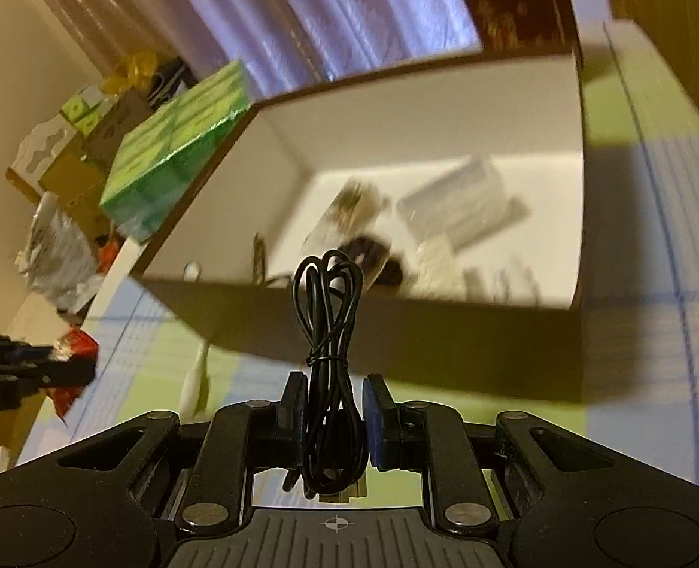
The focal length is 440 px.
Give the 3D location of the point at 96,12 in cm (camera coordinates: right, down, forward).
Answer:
(-108.1, -116.9, 144.0)

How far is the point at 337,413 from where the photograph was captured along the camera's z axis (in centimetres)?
11.9

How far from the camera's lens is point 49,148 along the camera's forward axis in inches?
51.96

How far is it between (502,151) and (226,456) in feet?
1.31

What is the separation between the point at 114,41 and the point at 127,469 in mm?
2110

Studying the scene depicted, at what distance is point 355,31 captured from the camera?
1374mm

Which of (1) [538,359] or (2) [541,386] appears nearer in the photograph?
(1) [538,359]

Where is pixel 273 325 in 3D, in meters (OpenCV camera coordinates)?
(-0.052, 0.029, 0.306)

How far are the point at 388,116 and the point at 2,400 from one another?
1.308 ft

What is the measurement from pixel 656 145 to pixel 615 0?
303 mm

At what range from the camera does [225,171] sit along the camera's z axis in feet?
1.41

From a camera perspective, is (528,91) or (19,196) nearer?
(528,91)

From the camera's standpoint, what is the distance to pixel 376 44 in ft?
4.63

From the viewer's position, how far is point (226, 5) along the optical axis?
1314mm

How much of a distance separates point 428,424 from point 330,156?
442 mm

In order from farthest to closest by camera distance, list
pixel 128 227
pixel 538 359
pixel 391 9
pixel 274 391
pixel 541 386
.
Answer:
pixel 391 9 > pixel 128 227 > pixel 274 391 > pixel 541 386 > pixel 538 359

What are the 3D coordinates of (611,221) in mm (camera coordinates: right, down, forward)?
(209, -49, 311)

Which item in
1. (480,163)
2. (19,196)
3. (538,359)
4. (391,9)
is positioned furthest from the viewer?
(19,196)

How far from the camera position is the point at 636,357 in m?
0.24

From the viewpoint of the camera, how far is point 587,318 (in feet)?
0.91

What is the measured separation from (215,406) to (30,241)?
107.3 centimetres

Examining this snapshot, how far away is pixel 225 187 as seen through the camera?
0.43 metres

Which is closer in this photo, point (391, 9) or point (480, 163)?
point (480, 163)
